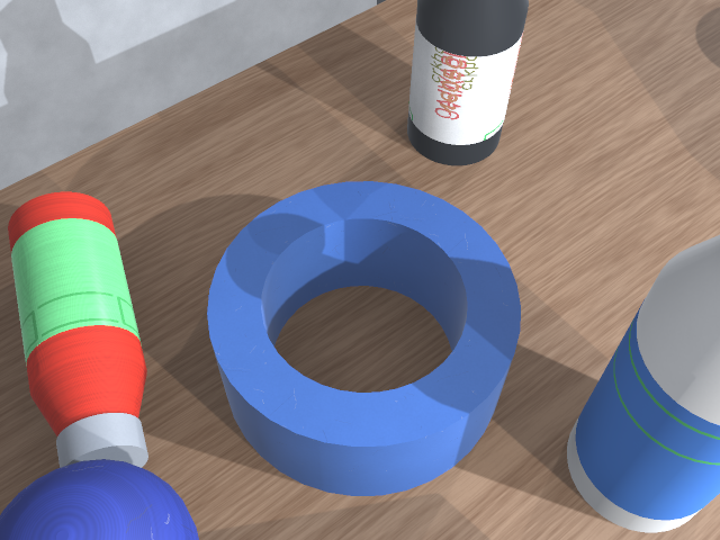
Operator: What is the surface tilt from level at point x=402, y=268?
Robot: about 90°
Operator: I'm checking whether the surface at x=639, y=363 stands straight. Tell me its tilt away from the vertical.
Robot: about 0°
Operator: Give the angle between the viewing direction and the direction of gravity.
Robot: about 35°
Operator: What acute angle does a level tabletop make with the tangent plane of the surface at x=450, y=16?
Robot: about 64°
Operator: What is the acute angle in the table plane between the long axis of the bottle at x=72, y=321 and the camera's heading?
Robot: about 21°
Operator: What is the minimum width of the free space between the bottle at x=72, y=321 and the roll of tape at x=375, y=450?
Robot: about 2.8 centimetres
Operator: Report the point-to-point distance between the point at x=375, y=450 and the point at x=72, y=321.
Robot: about 12.2 centimetres
